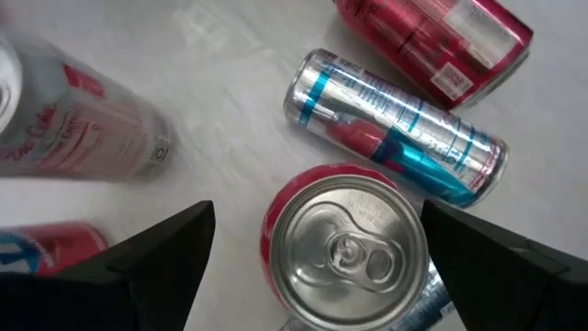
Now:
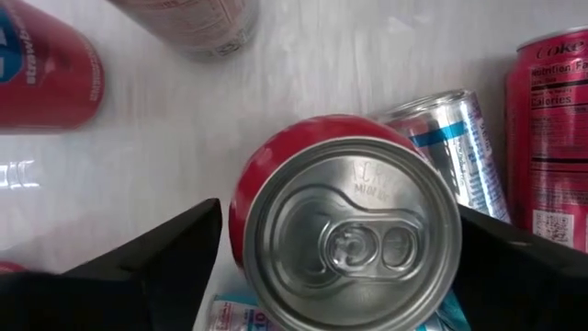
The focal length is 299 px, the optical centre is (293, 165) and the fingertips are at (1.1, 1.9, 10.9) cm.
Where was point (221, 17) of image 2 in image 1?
[131, 136]
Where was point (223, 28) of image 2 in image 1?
[140, 141]
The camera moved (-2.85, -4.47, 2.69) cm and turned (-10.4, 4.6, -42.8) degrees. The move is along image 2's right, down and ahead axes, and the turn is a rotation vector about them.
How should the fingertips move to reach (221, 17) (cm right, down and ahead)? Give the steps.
In image 1: (131, 136)
Lens distortion: small
Corrected for the turn = (131, 136) rotated by (10.4, -4.6, 42.8) degrees = (180, -44)
Disparity in y = -44 - 17 = -61 px
Pixels from centre = -44 - 165 = -209 px
Depth = (focal length * move down - pixels from centre * move ahead) / disparity = (299 * (-4.47) - (-209) * 2.69) / (-61) = (-1336.53 - (-562.21)) / (-61) = -774.32 / (-61) = 12.7 cm
Right of the camera = (x - centre x) * depth / focal length = (221 - 293) * 12.7 / 299 = -3.1 cm
Down from the camera = (y - centre y) * depth / focal length = (17 - 165) * 12.7 / 299 = -6.3 cm
From the fingertips = (right, down, depth) - fingertips = (-3.1, -6.3, 12.7) - (1.1, 1.9, 10.9) = (-4.2, -8.2, 1.8) cm
Between the fingers? no
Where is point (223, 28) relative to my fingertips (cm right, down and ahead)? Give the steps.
In image 1: (140, 141)
Lens distortion: small
Corrected for the turn = (140, 141) rotated by (10.4, -4.6, 42.8) degrees = (184, -32)
Disparity in y = -32 - 28 = -60 px
Pixels from centre = -32 - 165 = -197 px
Depth = (focal length * move down - pixels from centre * move ahead) / disparity = (299 * (-4.47) - (-197) * 2.69) / (-60) = (-1336.53 - (-529.93)) / (-60) = -806.6 / (-60) = 13.4 cm
Right of the camera = (x - centre x) * depth / focal length = (223 - 293) * 13.4 / 299 = -3.1 cm
Down from the camera = (y - centre y) * depth / focal length = (28 - 165) * 13.4 / 299 = -6.1 cm
From the fingertips = (right, down, depth) - fingertips = (-3.1, -6.1, 13.4) - (1.1, 1.9, 10.9) = (-4.2, -8.0, 2.5) cm
Between the fingers? no
